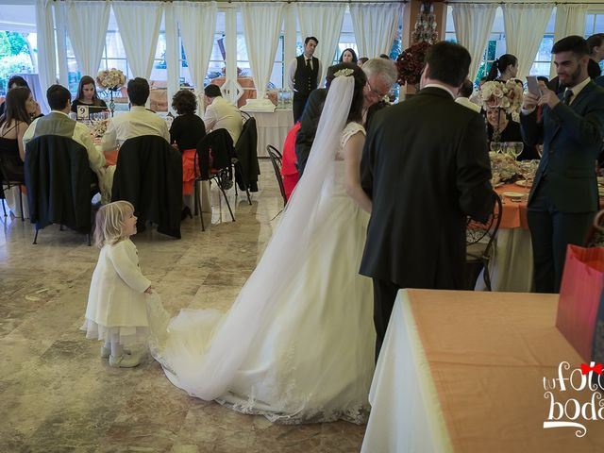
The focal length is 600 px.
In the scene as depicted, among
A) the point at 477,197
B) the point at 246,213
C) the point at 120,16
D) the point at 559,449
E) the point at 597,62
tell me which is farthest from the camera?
the point at 120,16

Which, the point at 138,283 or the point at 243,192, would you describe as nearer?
the point at 138,283

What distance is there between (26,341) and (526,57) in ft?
32.1

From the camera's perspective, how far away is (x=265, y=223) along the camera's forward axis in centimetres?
589

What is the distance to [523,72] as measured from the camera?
1051cm

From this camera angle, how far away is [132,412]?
2.54 meters

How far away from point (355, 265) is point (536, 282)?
1088mm

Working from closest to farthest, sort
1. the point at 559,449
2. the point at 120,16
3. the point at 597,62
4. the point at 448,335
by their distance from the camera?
the point at 559,449 → the point at 448,335 → the point at 597,62 → the point at 120,16

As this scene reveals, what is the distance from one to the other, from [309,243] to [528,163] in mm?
2316

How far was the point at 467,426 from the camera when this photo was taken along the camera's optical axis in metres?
1.05

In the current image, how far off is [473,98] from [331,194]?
162 inches

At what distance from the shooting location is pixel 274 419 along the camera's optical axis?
8.07 feet

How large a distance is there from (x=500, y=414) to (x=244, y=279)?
3234 mm

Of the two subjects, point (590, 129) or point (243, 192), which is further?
point (243, 192)

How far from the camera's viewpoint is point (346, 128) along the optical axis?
2.45 metres

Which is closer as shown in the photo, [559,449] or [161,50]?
[559,449]

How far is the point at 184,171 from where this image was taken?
18.3 ft

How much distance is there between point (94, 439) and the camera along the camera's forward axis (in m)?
2.34

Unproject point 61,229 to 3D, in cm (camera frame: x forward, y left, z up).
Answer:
(545, 217, -3)

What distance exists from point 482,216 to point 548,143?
3.26 ft

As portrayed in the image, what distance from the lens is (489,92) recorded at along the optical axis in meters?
3.67

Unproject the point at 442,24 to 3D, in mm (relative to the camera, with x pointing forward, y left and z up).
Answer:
(10164, -2361, 3410)

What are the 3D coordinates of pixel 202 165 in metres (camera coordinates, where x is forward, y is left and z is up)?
(5.47, 0.90, 0.55)
